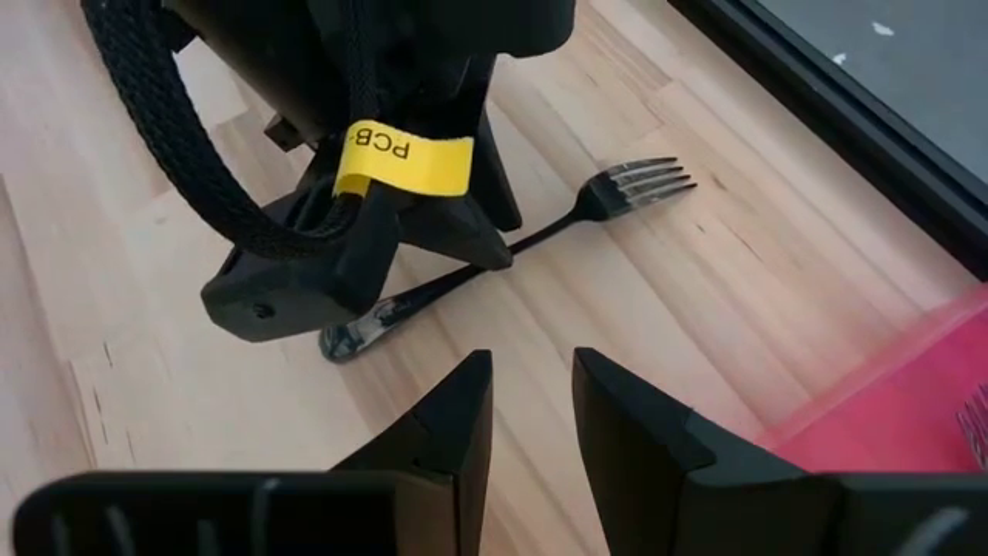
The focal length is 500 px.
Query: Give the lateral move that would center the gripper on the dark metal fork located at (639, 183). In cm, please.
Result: 6.3 cm right
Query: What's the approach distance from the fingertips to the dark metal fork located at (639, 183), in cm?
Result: Around 15.3 cm
